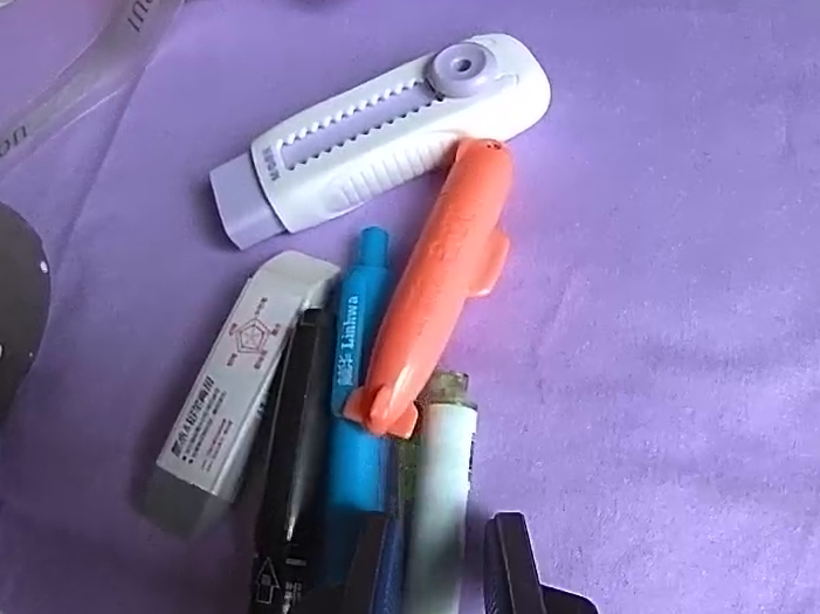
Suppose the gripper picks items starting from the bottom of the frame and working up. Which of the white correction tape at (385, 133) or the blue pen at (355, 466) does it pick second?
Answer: the white correction tape
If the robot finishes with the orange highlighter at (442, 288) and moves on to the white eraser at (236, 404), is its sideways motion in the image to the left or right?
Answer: left
